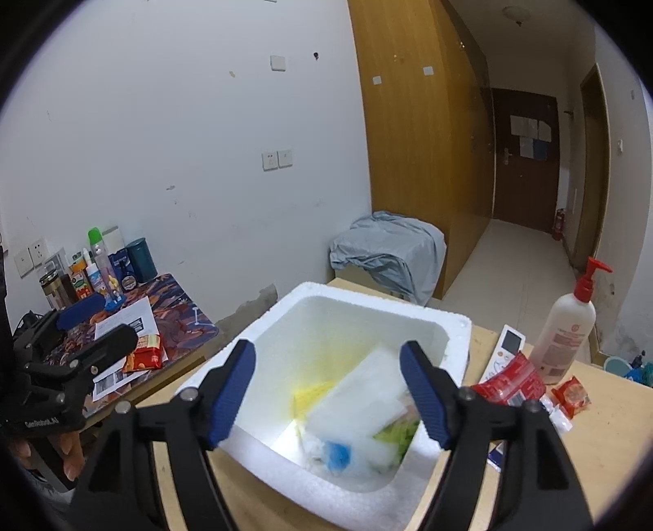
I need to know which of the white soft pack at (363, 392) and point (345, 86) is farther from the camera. Point (345, 86).
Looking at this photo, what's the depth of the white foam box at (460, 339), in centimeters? 16.8 cm.
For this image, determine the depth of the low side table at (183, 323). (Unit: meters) 0.495 m.
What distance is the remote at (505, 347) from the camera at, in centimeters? 30.8 cm.
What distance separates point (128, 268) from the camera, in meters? 0.667 m.
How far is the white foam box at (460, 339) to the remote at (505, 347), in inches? 9.3 in.
